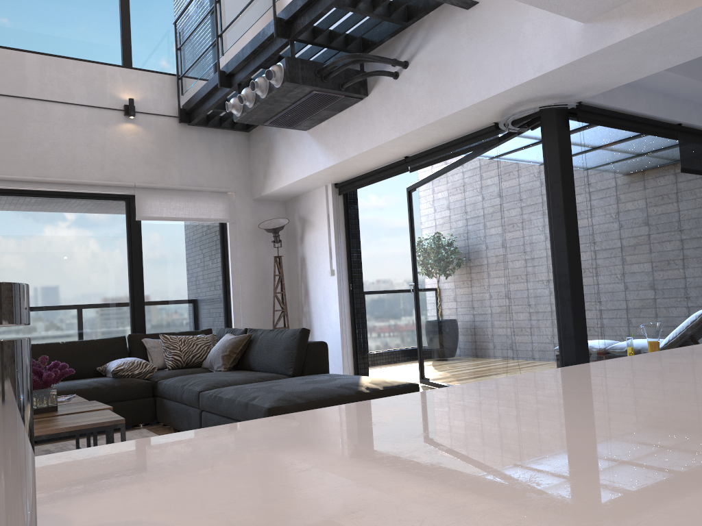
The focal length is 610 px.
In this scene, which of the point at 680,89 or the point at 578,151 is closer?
the point at 578,151

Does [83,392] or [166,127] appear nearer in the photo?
[83,392]

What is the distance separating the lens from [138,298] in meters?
5.92

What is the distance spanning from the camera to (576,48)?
3.23 meters

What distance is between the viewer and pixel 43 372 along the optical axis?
3279 mm

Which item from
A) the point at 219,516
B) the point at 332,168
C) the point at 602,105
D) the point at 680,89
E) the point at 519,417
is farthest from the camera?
the point at 332,168

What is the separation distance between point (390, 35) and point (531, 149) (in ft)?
4.39

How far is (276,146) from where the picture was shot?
20.1 ft

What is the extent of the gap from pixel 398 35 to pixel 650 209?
89.7 inches

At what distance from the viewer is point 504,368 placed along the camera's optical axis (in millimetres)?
4717

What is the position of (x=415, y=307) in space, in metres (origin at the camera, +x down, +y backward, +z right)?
(0.37, -6.31, 0.67)

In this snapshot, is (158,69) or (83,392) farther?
(158,69)

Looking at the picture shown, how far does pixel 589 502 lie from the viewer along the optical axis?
12.6 inches

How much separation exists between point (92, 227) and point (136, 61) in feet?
5.76

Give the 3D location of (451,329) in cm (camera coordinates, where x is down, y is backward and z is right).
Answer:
(52, -558, 92)

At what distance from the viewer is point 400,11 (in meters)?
4.27

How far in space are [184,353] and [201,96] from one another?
245 centimetres

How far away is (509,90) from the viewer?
143 inches

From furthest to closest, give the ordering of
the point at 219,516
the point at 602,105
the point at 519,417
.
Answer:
the point at 602,105 > the point at 519,417 > the point at 219,516

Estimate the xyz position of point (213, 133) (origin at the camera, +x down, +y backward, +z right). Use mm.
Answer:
(-1475, -6437, -1455)

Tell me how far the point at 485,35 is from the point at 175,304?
13.0ft

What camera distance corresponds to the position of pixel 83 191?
223 inches

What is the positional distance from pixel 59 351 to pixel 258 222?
246 cm
